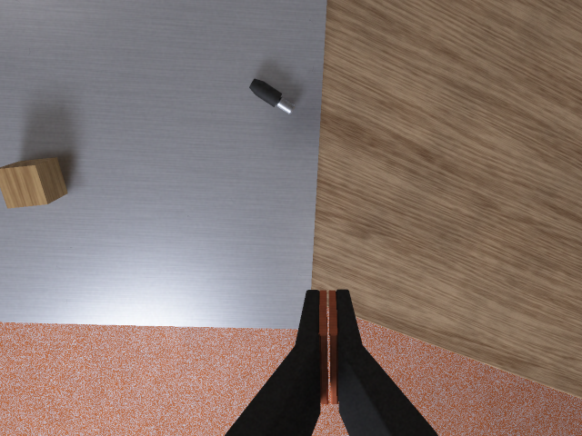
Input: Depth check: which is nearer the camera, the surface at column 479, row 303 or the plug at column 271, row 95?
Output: The closer one is the plug at column 271, row 95.
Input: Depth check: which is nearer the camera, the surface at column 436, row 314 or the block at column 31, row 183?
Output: The closer one is the block at column 31, row 183.
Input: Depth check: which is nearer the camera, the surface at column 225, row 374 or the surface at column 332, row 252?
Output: The closer one is the surface at column 332, row 252.
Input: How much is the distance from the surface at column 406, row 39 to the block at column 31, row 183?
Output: Around 31.3 cm.
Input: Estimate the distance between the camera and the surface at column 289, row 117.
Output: 36.1 cm or so.
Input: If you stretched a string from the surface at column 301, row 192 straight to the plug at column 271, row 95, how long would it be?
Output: That's roughly 8.6 cm.
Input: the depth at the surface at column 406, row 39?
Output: Somewhere near 33.9 cm.
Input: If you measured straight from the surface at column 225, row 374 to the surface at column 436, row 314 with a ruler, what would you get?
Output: They're about 96.2 cm apart.
